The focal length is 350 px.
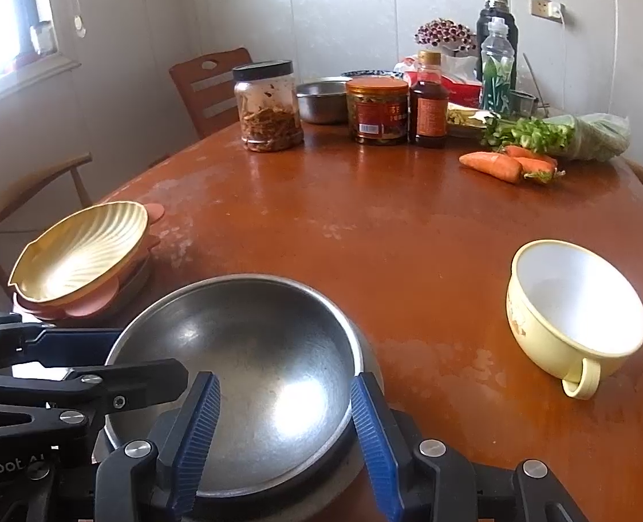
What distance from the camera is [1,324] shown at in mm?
108

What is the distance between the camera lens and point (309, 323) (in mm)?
169

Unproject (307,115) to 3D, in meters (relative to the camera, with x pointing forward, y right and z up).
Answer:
(0.630, -0.022, 0.276)

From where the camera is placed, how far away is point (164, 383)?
121 mm

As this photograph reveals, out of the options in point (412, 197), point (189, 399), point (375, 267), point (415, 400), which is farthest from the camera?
point (412, 197)

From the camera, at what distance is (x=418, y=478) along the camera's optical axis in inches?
2.79

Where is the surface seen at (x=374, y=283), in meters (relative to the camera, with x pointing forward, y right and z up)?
(0.277, 0.042, -0.018)

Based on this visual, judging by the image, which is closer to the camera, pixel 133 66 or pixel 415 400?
pixel 415 400

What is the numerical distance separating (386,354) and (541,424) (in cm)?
11.4

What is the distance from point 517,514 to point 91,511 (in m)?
0.098

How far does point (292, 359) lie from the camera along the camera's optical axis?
6.55 inches

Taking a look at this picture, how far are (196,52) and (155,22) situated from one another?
27.7 cm

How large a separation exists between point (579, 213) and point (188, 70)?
1232 mm

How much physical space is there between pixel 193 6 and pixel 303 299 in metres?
1.652

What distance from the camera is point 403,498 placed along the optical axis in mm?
65

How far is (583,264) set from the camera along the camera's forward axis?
0.738 ft

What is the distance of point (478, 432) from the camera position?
171 millimetres

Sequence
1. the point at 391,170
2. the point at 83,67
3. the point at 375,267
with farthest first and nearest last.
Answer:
the point at 83,67
the point at 391,170
the point at 375,267

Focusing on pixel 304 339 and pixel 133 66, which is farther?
pixel 133 66

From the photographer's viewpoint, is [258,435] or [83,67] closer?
[258,435]

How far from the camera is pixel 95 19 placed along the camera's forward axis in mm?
829

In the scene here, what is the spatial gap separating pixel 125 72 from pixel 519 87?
130.2cm

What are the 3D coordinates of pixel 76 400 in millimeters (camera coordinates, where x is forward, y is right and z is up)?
(81, -72, -41)
